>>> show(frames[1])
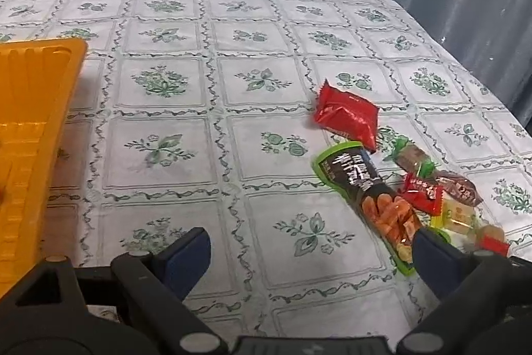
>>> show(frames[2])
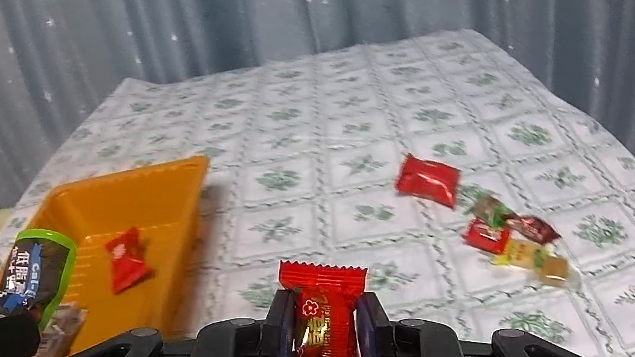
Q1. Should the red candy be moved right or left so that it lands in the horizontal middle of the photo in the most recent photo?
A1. left

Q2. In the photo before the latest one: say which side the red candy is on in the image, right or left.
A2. right

